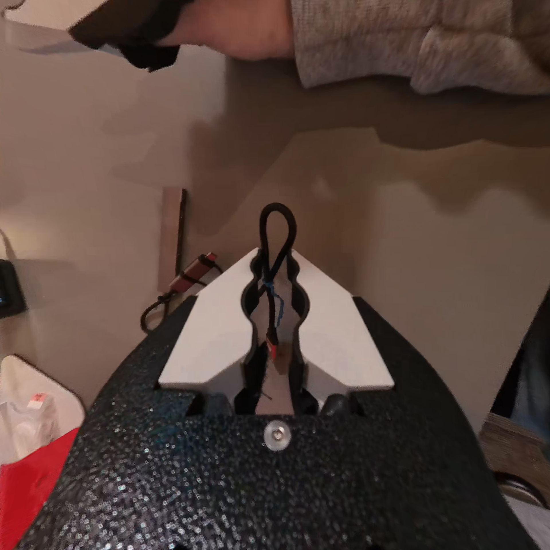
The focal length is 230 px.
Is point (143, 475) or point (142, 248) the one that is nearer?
point (143, 475)

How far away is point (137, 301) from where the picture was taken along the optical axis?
0.257 m

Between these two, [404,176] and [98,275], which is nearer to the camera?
[404,176]

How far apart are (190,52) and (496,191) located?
0.879ft

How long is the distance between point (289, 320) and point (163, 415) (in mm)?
157

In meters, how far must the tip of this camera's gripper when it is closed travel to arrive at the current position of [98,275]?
0.236

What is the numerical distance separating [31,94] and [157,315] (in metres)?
0.292

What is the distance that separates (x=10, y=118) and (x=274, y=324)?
40.1 centimetres

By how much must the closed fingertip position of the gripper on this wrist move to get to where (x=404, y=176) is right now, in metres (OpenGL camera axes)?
(0.095, 0.057, -0.016)

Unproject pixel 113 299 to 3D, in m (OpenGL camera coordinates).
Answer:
(-0.187, -0.029, -0.266)

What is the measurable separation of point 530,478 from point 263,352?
1.278 m

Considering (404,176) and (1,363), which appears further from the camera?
(1,363)

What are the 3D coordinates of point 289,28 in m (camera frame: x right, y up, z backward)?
(0.009, 0.148, -0.138)

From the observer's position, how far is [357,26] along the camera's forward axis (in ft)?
0.413

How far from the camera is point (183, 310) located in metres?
0.088

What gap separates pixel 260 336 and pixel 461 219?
0.601 feet

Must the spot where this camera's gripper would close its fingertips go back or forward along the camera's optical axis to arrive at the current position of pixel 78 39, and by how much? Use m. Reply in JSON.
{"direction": "back", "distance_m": 0.031}

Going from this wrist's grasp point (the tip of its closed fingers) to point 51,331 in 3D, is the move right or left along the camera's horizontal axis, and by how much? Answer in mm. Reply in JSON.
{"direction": "left", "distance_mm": 295}

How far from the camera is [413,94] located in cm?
16.0

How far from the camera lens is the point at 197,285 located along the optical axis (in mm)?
232

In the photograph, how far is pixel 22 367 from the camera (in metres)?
0.326

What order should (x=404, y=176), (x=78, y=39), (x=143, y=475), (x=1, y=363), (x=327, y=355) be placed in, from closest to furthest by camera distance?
(x=143, y=475)
(x=327, y=355)
(x=78, y=39)
(x=404, y=176)
(x=1, y=363)

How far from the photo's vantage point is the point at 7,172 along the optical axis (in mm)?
291

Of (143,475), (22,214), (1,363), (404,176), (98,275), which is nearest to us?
(143,475)

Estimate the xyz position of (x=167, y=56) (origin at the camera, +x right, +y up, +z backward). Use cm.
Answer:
(-7.5, 15.3, -16.1)

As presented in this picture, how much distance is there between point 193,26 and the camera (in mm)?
130

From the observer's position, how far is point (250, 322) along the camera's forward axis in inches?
3.26
